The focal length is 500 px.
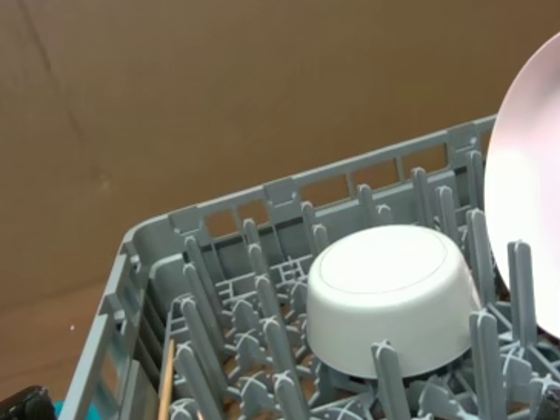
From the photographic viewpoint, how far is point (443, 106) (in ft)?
1.929

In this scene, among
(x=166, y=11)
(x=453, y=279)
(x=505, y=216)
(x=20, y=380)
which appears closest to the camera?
(x=453, y=279)

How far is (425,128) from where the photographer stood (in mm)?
596

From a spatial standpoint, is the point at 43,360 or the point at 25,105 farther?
the point at 25,105

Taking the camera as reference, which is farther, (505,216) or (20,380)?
(20,380)

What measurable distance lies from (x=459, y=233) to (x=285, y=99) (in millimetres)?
248

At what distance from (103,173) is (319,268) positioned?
1.168ft

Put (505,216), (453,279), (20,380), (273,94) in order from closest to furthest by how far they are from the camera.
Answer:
(453,279) < (505,216) < (20,380) < (273,94)

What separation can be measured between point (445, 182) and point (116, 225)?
1.258 feet

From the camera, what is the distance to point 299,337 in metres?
0.397

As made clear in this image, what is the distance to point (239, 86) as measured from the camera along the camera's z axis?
56.2cm

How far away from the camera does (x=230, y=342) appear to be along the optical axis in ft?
1.403

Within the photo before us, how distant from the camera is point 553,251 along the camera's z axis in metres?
0.328

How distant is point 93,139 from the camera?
56.9 centimetres

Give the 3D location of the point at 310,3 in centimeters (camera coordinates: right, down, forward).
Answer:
(3.2, -21.7, 53.6)

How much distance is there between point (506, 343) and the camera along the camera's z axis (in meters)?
0.325

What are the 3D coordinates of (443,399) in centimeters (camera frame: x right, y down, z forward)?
(9.8, 11.3, 29.0)

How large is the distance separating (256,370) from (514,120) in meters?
0.266

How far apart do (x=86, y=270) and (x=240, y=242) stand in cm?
24.7

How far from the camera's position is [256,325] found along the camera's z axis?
42.7 cm

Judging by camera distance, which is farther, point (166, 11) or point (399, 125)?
point (399, 125)

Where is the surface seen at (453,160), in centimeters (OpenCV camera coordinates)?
(17.1, -4.8, 49.0)

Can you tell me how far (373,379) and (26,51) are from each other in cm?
47.6
